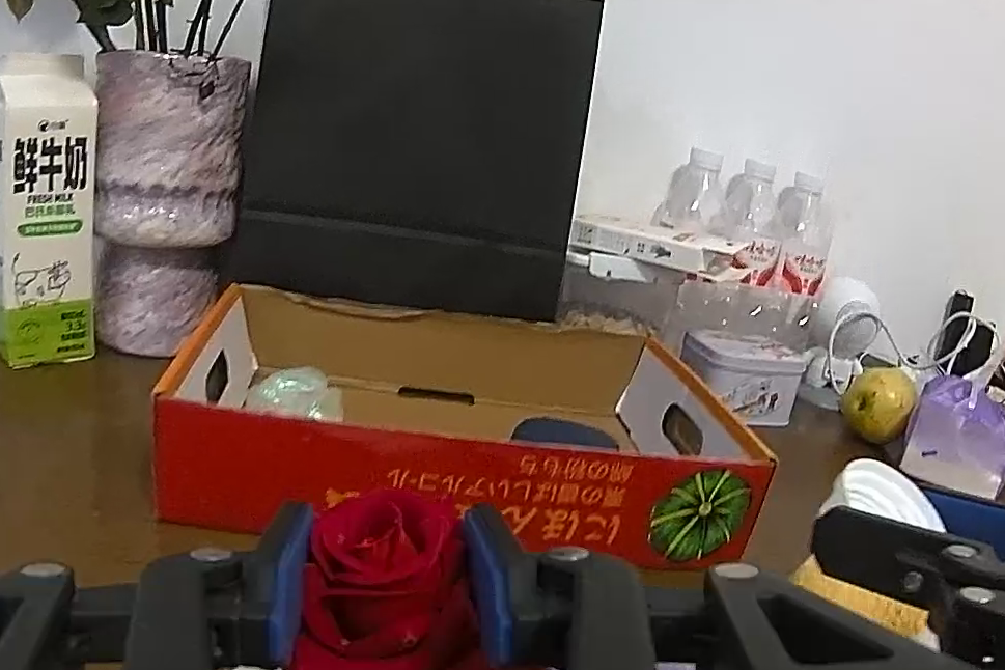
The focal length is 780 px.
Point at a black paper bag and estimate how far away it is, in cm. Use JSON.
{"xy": [418, 147], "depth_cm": 57.9}
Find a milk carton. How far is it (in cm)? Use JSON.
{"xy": [38, 210], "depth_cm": 52.4}
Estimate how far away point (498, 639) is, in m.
0.10
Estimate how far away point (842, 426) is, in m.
0.66
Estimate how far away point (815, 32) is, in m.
0.67
